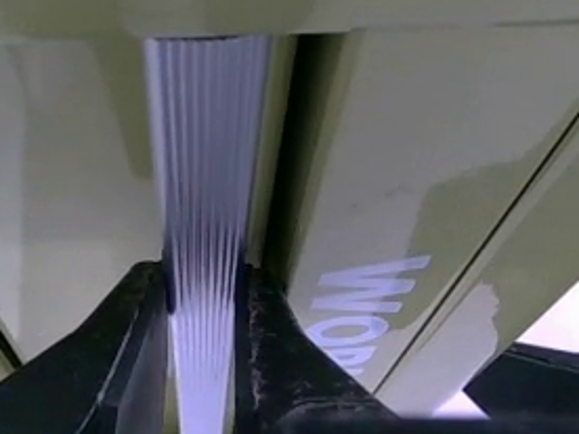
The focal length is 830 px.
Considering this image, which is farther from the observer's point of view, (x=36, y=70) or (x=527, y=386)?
(x=527, y=386)

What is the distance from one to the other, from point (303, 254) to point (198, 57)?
50 mm

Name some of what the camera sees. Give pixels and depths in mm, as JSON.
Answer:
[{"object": "drawer handle", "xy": [204, 183], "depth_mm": 111}]

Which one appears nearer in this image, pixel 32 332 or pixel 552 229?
pixel 552 229

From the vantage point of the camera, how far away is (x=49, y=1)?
0.071 metres

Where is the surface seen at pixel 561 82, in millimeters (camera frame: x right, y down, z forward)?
(30, -15, 93)

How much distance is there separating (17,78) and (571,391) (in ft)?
0.779

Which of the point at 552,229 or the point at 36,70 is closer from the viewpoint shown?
the point at 36,70

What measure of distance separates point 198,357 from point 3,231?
0.059 m

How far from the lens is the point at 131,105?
99mm

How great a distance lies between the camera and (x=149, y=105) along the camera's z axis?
0.319ft

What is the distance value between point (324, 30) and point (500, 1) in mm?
17

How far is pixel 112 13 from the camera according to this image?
7.3cm

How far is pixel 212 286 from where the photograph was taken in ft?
0.463

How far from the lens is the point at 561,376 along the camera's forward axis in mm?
279

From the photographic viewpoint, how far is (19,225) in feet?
0.414

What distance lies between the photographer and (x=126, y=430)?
0.086 meters

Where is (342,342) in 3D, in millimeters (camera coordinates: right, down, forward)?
(11, 26, 171)
